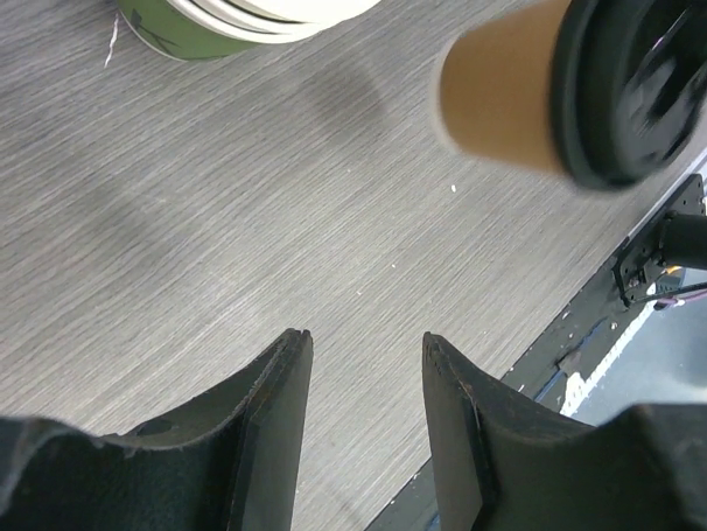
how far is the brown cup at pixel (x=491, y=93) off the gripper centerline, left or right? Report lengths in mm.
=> right by 52 mm
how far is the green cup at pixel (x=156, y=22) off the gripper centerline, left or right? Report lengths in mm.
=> left by 83 mm
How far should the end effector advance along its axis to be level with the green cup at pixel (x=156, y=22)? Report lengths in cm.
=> 11.5 cm
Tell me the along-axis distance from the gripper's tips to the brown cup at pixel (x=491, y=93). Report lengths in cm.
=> 9.8 cm
